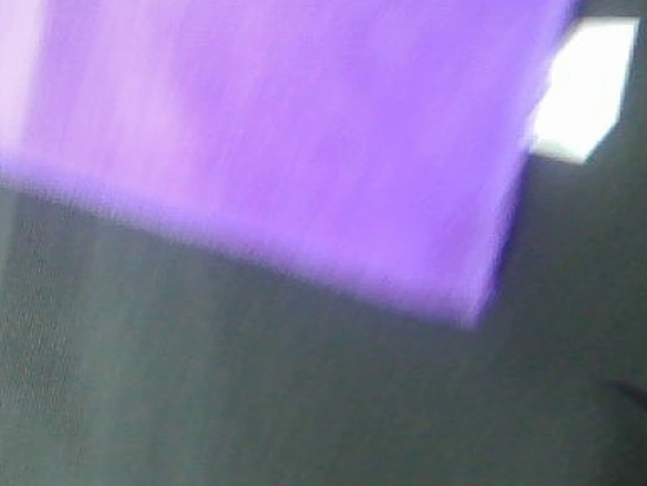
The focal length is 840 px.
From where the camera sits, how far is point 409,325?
0.849ft

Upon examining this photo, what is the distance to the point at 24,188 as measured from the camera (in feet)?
1.047

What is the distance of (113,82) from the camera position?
0.297 meters

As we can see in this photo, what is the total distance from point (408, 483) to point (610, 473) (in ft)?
0.516

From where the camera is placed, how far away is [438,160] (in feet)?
0.821

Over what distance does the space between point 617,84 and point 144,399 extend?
188 mm

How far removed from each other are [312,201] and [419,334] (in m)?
0.053

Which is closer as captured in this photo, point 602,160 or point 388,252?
point 602,160

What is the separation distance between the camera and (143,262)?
0.298 meters

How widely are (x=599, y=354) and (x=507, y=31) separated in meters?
0.093

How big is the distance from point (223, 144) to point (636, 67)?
0.414ft

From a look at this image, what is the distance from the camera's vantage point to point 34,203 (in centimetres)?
31.8

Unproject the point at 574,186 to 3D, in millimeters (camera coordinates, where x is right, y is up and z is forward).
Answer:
(68, 15, 237)

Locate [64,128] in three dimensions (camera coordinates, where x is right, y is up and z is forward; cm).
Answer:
(-9.7, 4.3, 30.7)

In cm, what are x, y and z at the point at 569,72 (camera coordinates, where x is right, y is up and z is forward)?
(6.6, 4.6, 23.4)

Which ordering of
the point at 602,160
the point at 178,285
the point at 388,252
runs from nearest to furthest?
the point at 602,160
the point at 388,252
the point at 178,285

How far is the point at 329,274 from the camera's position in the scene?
26.8 centimetres

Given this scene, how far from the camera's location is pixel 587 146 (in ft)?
0.768

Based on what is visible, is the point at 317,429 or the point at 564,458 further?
the point at 317,429

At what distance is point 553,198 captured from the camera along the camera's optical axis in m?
0.239

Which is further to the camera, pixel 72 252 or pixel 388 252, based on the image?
pixel 72 252

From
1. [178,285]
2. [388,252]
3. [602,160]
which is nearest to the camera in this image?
[602,160]

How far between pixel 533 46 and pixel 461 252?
0.199 ft
